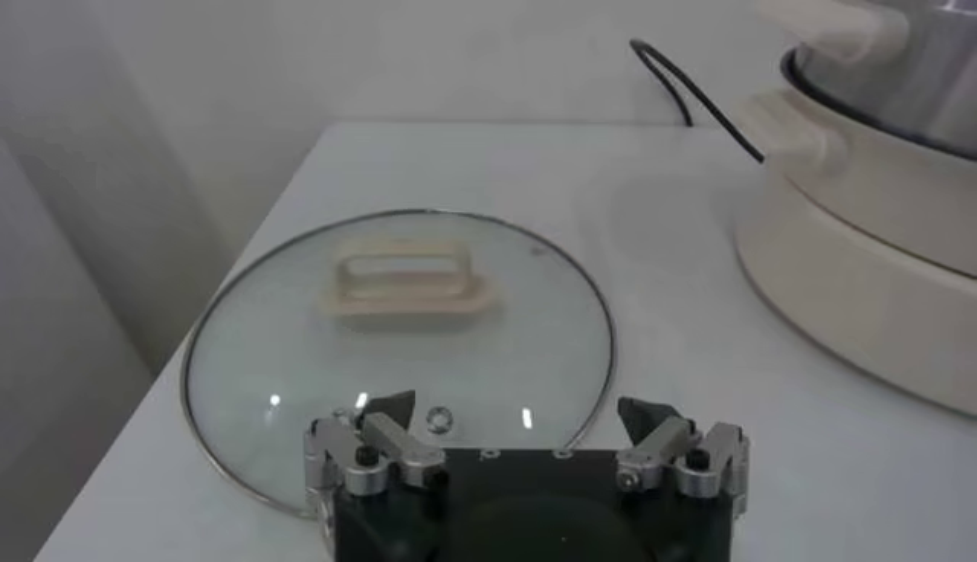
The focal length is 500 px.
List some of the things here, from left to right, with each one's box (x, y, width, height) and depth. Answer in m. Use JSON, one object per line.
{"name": "glass pot lid", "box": [182, 211, 433, 304], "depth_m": 0.337}
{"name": "black power cord", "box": [629, 40, 136, 123], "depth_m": 0.564}
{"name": "metal steamer pot", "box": [757, 0, 220, 160], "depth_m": 0.252}

